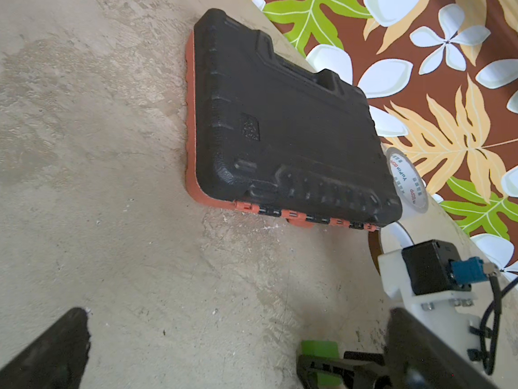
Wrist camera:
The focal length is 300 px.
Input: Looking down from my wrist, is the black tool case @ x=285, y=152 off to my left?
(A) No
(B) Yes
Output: (A)
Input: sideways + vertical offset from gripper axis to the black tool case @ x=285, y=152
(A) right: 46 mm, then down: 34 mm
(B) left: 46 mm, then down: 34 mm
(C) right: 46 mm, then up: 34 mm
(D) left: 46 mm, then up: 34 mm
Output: (A)
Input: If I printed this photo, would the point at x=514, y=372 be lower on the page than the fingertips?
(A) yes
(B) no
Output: (A)
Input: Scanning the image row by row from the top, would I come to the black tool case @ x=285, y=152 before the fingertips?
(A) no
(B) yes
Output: (B)
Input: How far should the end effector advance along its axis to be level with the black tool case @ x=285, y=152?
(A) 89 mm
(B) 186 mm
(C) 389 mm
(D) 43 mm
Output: (B)
